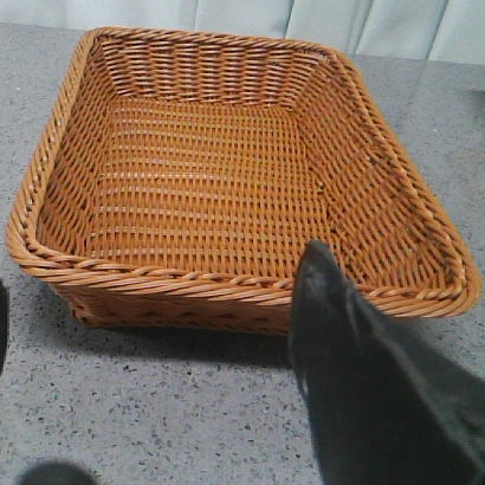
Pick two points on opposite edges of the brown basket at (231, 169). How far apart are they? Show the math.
Physical size ≈ 24.3 cm
Edge pixels: (25, 173), (428, 189)
Size in the image = √((428 - 25)² + (189 - 173)²) = 403 px
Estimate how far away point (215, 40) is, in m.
0.543
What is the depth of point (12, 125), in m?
0.510
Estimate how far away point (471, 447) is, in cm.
6.5
